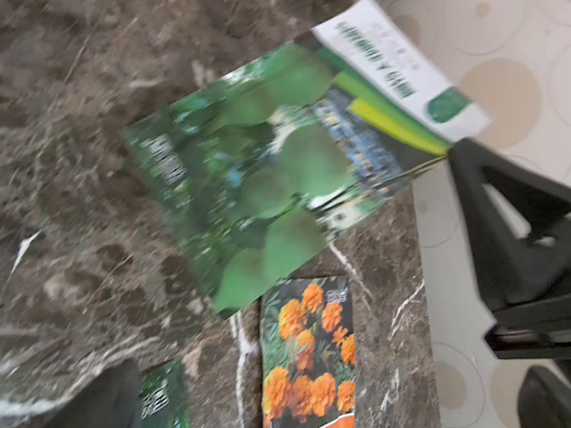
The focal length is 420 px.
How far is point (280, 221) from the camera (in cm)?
21.1
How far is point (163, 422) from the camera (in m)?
0.220
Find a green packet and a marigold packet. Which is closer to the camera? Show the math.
Green packet: pixel (273, 159), depth ≈ 22.6 cm
Marigold packet: pixel (310, 347), depth ≈ 32.5 cm
Comparison: 22.6 < 32.5
Closer: green packet
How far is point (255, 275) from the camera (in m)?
0.200
